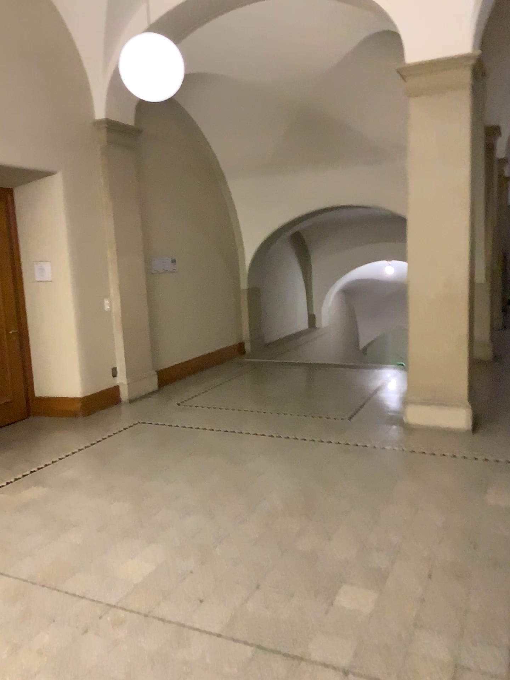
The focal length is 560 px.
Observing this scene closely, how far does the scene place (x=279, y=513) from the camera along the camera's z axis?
3.70 metres

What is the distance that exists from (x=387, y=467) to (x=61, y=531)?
7.87 feet

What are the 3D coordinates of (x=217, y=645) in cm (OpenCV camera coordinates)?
(-16, 138, 247)

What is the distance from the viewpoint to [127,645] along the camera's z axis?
2.50m

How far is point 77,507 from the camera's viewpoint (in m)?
3.90

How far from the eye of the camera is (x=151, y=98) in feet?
14.4

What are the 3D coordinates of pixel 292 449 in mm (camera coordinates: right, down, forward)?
(331, 1006, 4867)

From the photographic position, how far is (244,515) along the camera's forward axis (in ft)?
12.1

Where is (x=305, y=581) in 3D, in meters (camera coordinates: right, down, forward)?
(0.27, 1.29, 2.92)

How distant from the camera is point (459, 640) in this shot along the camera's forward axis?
2443 millimetres

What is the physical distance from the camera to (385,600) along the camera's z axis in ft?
8.96

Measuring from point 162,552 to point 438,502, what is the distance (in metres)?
1.82

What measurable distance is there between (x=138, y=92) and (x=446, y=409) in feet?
12.0

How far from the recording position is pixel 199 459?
15.5 feet

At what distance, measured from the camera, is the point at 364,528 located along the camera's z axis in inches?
135

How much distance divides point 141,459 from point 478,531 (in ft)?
8.85
